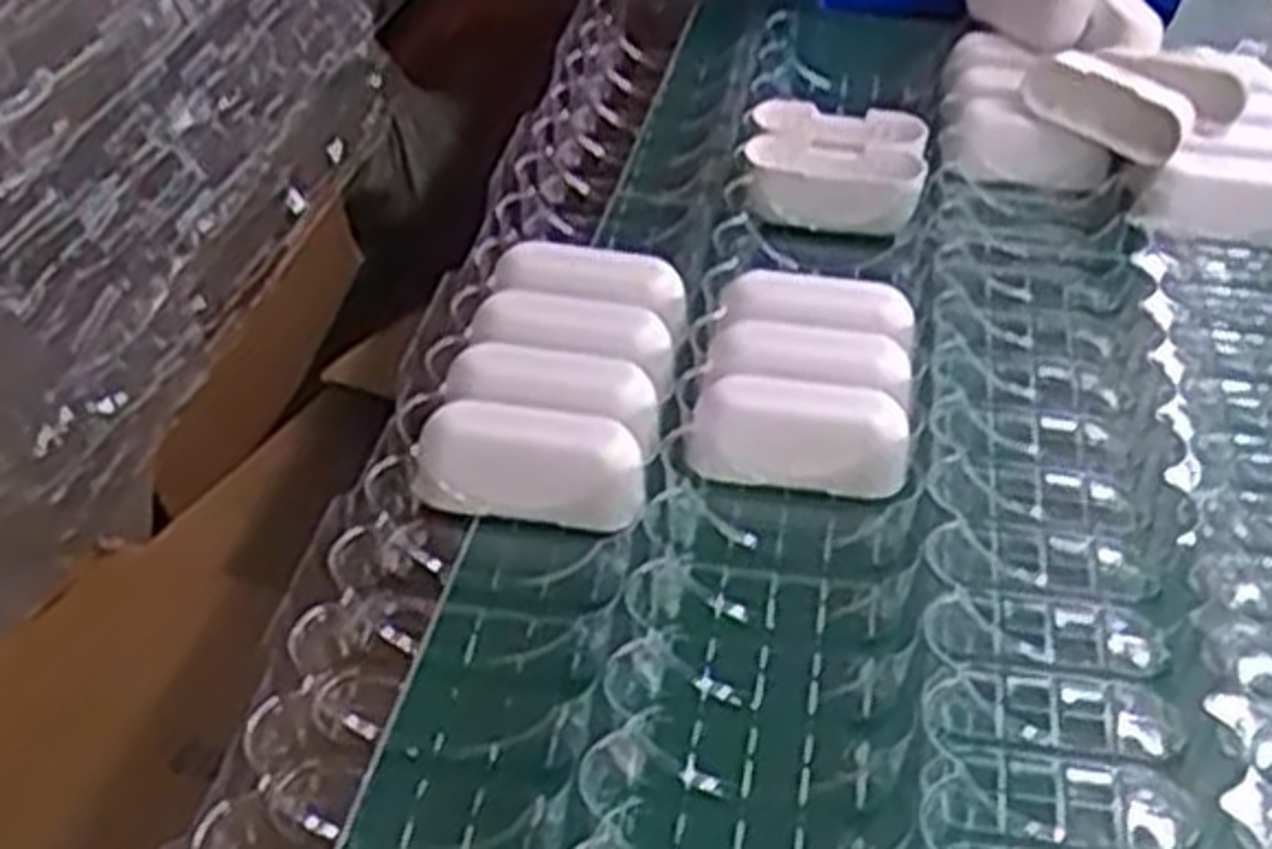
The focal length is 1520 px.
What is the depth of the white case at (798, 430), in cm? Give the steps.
Edge pixels: (687, 425), (911, 452)
True size ≈ 6.7 cm
Apparent size = √((911 - 687)² + (452 - 425)²) = 226 px
Distance = focal length × true size / apparent size = 1520 × 6.7 / 226 = 45.1 cm
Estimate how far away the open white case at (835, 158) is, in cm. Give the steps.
Edge pixels: (746, 167), (928, 167)
True size ≈ 6.9 cm
Apparent size = 928 - 746 = 182 px
Distance = focal length × true size / apparent size = 1520 × 6.9 / 182 = 57.6 cm
